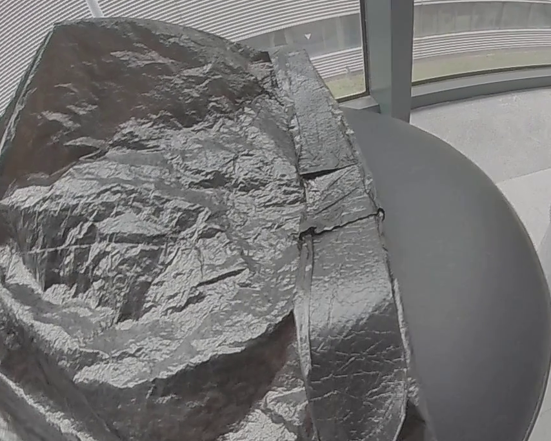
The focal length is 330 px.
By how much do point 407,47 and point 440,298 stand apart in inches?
35.78

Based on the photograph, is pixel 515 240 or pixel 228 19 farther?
pixel 228 19

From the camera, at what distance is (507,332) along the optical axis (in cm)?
11.1

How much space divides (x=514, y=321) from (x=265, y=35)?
93.2cm

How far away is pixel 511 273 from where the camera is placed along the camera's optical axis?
0.129 meters

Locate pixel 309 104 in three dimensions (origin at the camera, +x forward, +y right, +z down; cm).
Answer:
(19.4, 1.8, -6.7)

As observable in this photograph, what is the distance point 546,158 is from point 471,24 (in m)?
0.491

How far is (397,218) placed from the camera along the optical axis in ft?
0.509

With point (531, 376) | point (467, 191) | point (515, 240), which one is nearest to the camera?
point (531, 376)

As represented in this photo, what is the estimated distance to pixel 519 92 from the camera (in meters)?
1.012

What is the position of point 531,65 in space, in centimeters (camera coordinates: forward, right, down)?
(102.2, 92.0, -65.3)

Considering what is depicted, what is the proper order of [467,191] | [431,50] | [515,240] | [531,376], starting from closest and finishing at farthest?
[531,376] < [515,240] < [467,191] < [431,50]

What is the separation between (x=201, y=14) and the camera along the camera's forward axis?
2.615ft

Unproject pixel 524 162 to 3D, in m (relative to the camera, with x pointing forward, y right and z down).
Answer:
(0.775, 0.669, -0.196)

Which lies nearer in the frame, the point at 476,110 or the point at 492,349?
the point at 492,349

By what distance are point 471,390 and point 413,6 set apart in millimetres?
934

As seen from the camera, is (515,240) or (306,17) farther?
(306,17)

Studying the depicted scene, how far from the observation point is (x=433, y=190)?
0.168 m

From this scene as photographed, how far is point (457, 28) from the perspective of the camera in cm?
91.2

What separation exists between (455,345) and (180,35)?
0.229m

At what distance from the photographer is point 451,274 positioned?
0.130 meters

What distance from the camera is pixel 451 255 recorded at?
137 millimetres

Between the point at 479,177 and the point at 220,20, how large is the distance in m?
0.838
